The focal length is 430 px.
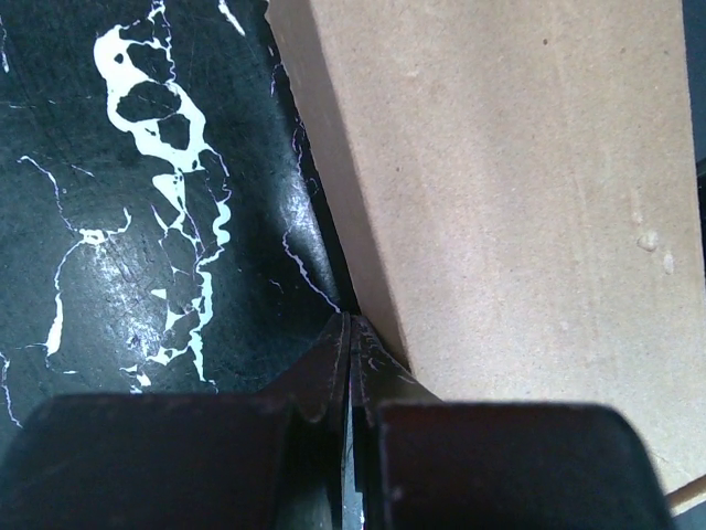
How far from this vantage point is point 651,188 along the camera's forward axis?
0.112 m

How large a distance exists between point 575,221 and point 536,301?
2.3cm

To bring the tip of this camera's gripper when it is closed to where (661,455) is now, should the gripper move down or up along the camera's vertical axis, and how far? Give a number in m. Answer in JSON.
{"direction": "down", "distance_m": 0.038}

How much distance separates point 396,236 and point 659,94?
0.076 m

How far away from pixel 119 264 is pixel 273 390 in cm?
8.0

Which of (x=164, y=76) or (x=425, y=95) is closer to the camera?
(x=425, y=95)

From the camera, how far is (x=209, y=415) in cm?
3.3

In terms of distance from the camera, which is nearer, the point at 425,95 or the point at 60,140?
the point at 425,95

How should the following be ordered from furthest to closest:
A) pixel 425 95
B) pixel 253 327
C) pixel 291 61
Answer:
pixel 253 327 > pixel 291 61 > pixel 425 95

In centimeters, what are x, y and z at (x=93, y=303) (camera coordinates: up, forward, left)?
(-1.1, 13.2, 8.1)

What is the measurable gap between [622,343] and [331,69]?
0.349 feet

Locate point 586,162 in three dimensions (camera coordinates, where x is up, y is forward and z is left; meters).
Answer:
(0.027, 0.107, -0.058)

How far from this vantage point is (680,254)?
118mm

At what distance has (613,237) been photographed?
0.370 feet

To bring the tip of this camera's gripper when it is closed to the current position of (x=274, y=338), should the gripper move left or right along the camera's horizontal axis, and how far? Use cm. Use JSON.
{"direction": "left", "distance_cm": 2.6}

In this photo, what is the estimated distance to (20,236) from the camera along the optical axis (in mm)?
124

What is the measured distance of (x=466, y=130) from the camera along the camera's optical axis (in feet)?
0.326

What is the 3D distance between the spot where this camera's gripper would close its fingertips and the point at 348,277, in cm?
1.6

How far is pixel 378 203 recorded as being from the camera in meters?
0.099

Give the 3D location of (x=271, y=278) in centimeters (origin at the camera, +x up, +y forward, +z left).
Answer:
(-0.3, 14.4, 2.8)

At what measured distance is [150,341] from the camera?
0.138 m

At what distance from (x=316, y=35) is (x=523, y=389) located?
0.102 meters

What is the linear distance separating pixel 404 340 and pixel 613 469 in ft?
0.253

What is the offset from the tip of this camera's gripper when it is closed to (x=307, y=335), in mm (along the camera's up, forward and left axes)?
(-4, 1, 15)

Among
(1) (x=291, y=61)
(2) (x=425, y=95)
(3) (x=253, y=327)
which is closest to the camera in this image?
(2) (x=425, y=95)

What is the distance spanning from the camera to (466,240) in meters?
0.104

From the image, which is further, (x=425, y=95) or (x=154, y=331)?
(x=154, y=331)
